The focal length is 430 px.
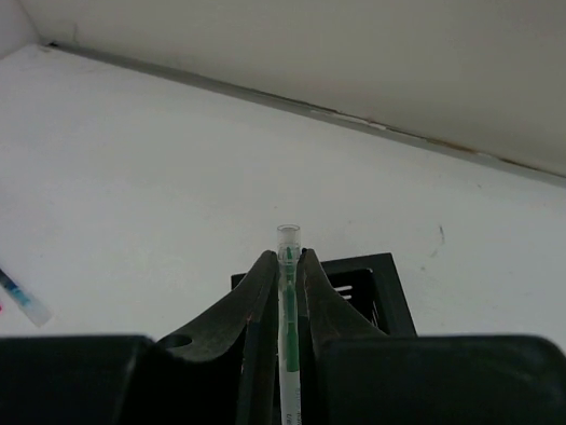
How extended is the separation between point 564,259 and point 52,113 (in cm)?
70.6

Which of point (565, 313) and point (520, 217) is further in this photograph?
point (520, 217)

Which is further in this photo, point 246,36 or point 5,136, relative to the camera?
point 5,136

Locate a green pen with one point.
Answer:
(288, 315)

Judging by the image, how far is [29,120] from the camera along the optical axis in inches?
25.87

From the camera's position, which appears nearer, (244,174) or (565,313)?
(565,313)

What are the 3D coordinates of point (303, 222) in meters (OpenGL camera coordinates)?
(0.023, -0.011, -0.465)

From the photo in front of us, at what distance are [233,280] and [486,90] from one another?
37.1 cm

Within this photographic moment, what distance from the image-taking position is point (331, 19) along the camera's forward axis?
19.93 inches

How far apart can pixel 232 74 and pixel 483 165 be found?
390 millimetres

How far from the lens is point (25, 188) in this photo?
55.4 cm

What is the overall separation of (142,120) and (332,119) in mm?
274

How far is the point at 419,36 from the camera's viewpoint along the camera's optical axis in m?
0.464

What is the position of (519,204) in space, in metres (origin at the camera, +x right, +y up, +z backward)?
(0.256, 0.009, -0.447)

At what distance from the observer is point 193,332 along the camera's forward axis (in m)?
0.080

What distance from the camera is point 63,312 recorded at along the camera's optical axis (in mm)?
425

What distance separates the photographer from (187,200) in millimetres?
508

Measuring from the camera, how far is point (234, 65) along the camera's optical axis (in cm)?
64.2
